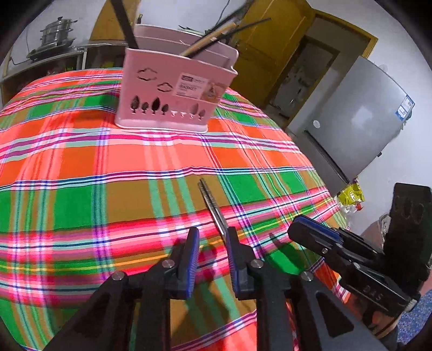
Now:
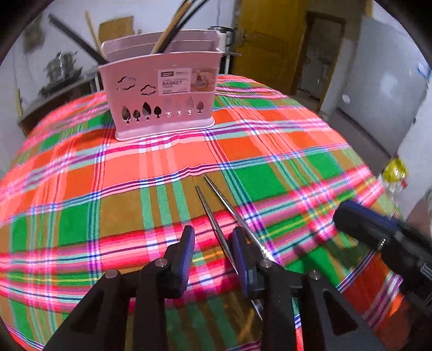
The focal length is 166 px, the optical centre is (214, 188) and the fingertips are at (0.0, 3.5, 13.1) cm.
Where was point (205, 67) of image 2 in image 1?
[220, 82]
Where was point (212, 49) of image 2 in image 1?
[226, 65]
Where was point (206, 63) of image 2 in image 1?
[222, 79]
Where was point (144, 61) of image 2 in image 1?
[172, 60]
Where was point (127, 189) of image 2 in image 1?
[134, 178]
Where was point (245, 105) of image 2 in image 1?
[233, 118]
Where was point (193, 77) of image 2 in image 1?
[207, 88]
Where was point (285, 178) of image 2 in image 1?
[264, 189]
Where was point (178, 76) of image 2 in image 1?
[195, 83]
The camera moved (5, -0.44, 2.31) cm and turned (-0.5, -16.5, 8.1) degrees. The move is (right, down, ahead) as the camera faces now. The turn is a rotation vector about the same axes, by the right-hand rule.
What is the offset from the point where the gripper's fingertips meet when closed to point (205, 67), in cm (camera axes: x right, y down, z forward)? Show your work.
Same point in image 1: (220, 82)
Lens distortion: large, but it has little effect on this depth
Without the rotation = (220, 82) rotated by (0.5, 16.5, -8.1) degrees = (253, 72)
Disparity in x = 253 - 205 = 48 px
Pixels from centre = 253 - 214 = 39 px
Depth = (focal length * move right - pixels from centre * move ahead) / disparity = (166 * 5 - 39 * 2.31) / 48 = (830 - 90.09) / 48 = 739.91 / 48 = 15.4 cm
Right of the camera: about -1.0 cm
Down from the camera: about -14.0 cm
Offset = (right, down, depth) - fingertips = (-1.0, -14.0, 15.4) - (0.0, 3.5, 13.1) = (-1.0, -17.5, 2.3) cm
Would closing now pinch that exact spot? no
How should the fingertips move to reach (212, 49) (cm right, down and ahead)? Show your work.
Same point in image 1: (226, 65)
Lens distortion: large, but it has little effect on this depth
Without the rotation = (226, 65) rotated by (0.5, 16.5, -8.1) degrees = (257, 53)
Disparity in x = 257 - 212 = 45 px
Pixels from centre = 257 - 214 = 43 px
Depth = (focal length * move right - pixels from centre * move ahead) / disparity = (166 * 5 - 43 * 2.31) / 45 = (830 - 99.33) / 45 = 730.67 / 45 = 16.2 cm
Right of the camera: about -0.3 cm
Down from the camera: about -18.5 cm
Offset = (right, down, depth) - fingertips = (-0.3, -18.5, 16.2) - (0.0, 3.5, 13.1) = (-0.3, -22.0, 3.1) cm
Would closing now pinch that exact spot? no
